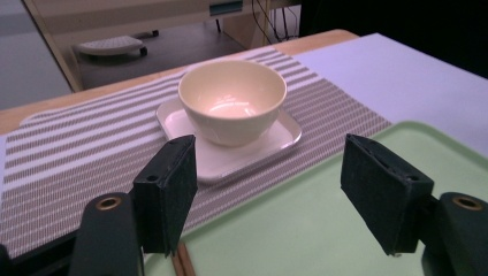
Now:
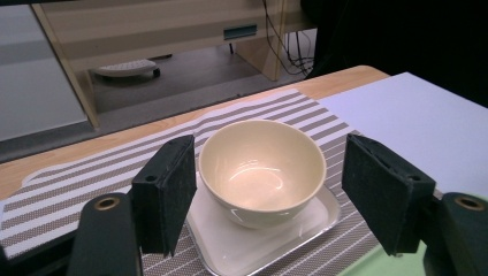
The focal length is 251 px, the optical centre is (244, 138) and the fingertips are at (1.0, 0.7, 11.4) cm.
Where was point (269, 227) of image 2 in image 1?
[242, 144]
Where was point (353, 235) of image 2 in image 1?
[313, 153]
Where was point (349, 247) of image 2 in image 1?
[309, 161]
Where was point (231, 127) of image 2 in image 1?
[209, 65]
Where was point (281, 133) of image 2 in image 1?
[253, 71]
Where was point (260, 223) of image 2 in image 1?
[233, 139]
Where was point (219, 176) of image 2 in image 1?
[200, 107]
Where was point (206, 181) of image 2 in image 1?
[186, 103]
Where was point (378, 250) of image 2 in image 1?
[334, 158]
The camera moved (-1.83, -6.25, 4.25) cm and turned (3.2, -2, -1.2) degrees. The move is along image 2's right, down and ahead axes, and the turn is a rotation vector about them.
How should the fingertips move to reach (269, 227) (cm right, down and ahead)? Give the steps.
Same point in image 1: (242, 144)
Lens distortion: small
Corrected for the turn = (242, 144) rotated by (-3.2, 2, 1.2) degrees = (250, 158)
Shift in y = 158 - 227 = -69 px
Pixels from centre = 158 - 138 = 20 px
Depth = (focal length · move down - pixels from centre · move ahead) / shift = (251 · (-6.25) - 20 · 4.25) / (-69) = (-1568.75 - 85) / (-69) = -1653.75 / (-69) = 24.0 cm
Right of the camera = (x - centre x) · depth / focal length = (269 - 244) · 24.0 / 251 = 2.4 cm
Down from the camera = (y - centre y) · depth / focal length = (227 - 138) · 24.0 / 251 = 8.5 cm
Offset = (right, down, depth) - fingertips = (2.4, 8.5, 24.0) - (1.0, 0.7, 11.4) = (1.4, 7.8, 12.6) cm
If I closed now, would that point be between the fingertips? no
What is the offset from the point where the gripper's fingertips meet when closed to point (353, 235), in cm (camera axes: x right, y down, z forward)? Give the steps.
Same point in image 1: (313, 153)
Lens distortion: small
Corrected for the turn = (313, 153) rotated by (-3.2, 2, 1.2) degrees = (322, 169)
Shift in y = 169 - 235 = -66 px
Pixels from centre = 169 - 138 = 31 px
Depth = (focal length · move down - pixels from centre · move ahead) / shift = (251 · (-6.25) - 31 · 4.25) / (-66) = (-1568.75 - 131.75) / (-66) = -1700.5 / (-66) = 25.8 cm
Right of the camera ≈ 11.4 cm
Down from the camera ≈ 10.1 cm
Offset = (right, down, depth) - fingertips = (11.4, 10.1, 25.8) - (1.0, 0.7, 11.4) = (10.4, 9.4, 14.4) cm
If I closed now, would that point be between the fingertips? no
